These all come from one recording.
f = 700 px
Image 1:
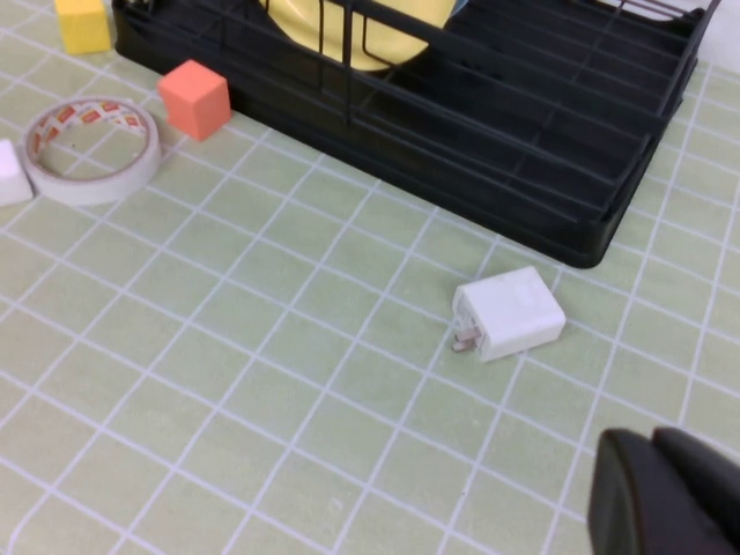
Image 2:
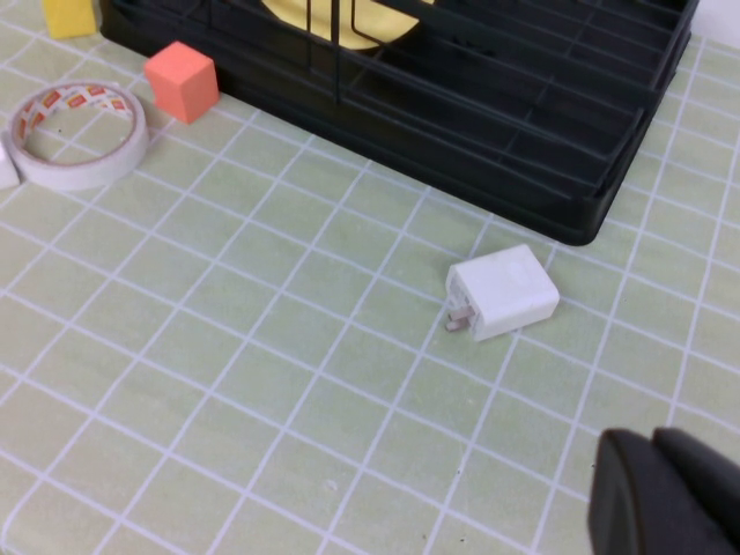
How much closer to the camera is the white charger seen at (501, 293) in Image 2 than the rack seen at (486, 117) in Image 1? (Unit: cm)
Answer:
11.8cm
